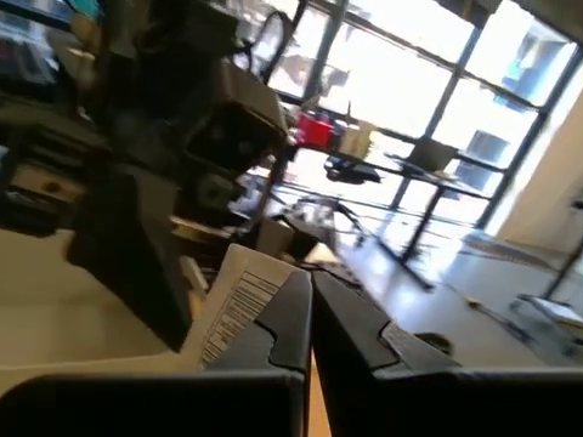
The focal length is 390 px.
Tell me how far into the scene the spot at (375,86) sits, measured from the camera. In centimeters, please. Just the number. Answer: 387.4
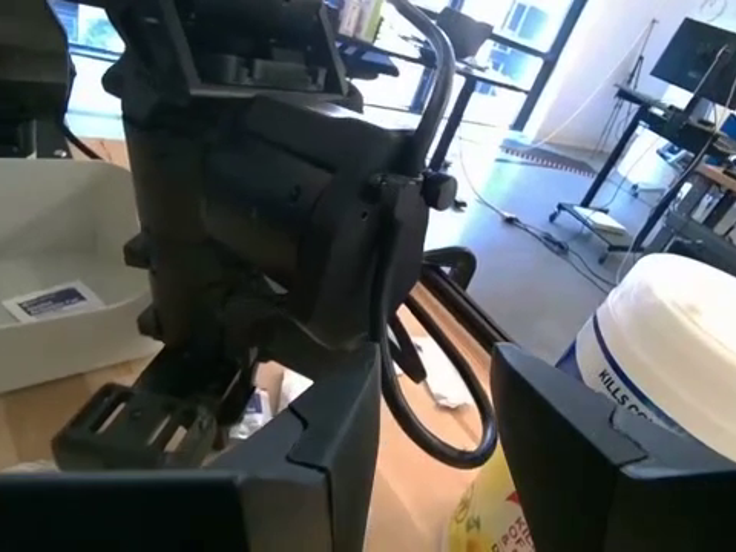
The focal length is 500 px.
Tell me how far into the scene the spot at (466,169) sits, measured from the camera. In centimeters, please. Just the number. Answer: 390.1
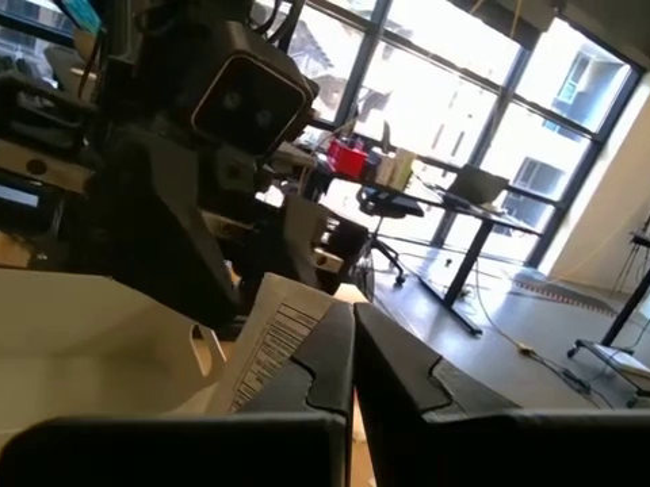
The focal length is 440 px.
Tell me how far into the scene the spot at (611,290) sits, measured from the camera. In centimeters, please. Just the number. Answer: 496.5
